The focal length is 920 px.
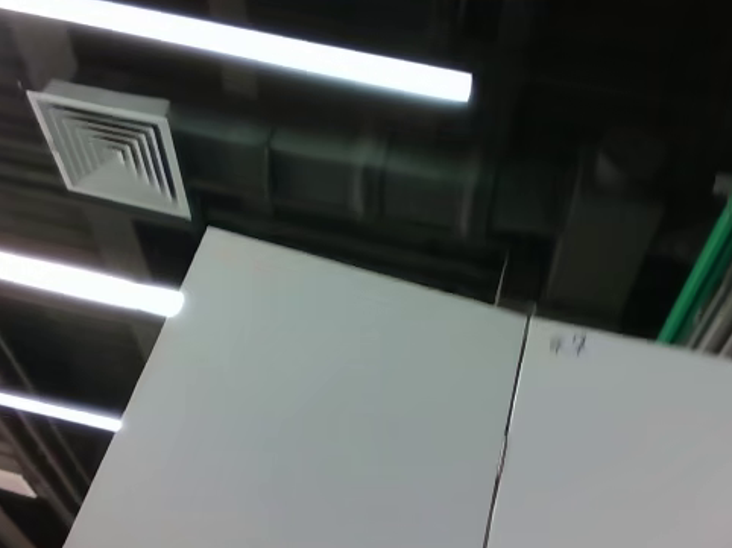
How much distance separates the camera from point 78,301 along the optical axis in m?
4.290

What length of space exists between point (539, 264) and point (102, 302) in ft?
5.977

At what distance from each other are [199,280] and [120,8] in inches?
72.43

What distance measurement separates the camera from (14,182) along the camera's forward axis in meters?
3.672

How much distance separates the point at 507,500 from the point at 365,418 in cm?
16.3

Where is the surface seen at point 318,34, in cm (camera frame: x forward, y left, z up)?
(279.6, 14.4, 72.4)

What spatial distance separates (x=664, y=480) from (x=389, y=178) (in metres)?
1.961

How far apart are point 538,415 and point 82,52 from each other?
244.7 centimetres

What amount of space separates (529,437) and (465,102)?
1.857m

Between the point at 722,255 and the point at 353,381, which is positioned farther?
the point at 722,255

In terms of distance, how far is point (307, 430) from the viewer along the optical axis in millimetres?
930

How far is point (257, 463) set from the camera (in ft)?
2.980

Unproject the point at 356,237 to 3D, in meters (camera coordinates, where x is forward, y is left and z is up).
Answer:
(3.229, 0.035, 0.128)

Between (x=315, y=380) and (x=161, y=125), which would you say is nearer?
(x=315, y=380)

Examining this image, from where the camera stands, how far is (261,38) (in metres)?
2.575

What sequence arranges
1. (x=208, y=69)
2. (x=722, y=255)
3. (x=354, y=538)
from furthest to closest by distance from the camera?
(x=208, y=69) > (x=722, y=255) > (x=354, y=538)

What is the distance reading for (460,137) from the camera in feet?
9.330

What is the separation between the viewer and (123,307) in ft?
12.668

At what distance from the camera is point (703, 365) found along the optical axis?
993 mm

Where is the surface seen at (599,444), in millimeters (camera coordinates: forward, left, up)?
(940, -238, -174)

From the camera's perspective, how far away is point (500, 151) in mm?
2823

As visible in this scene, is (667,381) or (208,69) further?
(208,69)

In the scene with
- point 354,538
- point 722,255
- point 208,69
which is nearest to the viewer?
point 354,538
